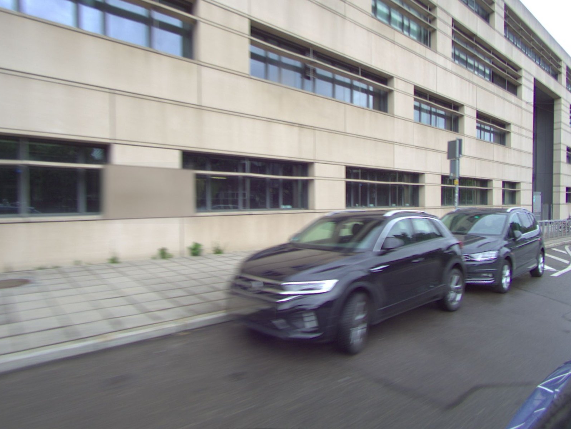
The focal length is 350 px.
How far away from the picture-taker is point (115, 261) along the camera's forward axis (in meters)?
8.52

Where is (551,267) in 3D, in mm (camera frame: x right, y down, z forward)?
(7275, 1404, 10199)

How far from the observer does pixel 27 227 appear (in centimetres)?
730

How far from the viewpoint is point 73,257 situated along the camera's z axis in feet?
26.0

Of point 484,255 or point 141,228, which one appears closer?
point 484,255

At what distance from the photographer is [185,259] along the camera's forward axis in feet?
31.1

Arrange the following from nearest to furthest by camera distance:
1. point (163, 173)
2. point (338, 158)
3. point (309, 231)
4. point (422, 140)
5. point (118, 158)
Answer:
point (309, 231), point (118, 158), point (163, 173), point (338, 158), point (422, 140)

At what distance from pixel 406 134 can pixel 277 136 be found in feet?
27.1

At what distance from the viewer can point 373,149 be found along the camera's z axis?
617 inches

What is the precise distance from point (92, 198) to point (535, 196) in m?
34.4

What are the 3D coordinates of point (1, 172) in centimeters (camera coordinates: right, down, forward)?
(-623, -88, 742)

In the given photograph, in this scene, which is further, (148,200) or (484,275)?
(148,200)

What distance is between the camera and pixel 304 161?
13.0 meters

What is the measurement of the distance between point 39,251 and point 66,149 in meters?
2.42

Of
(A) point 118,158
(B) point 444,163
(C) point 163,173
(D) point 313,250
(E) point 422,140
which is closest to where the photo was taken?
(D) point 313,250

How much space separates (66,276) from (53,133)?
3.10 meters

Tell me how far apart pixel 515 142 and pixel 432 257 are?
2777 centimetres

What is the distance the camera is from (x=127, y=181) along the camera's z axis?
869cm

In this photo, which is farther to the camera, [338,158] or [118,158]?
[338,158]

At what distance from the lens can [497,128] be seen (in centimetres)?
2679

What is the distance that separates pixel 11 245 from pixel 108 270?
1.96m

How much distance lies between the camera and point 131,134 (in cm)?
870

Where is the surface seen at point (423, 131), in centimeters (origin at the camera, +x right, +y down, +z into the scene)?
(705, -408, 1855)
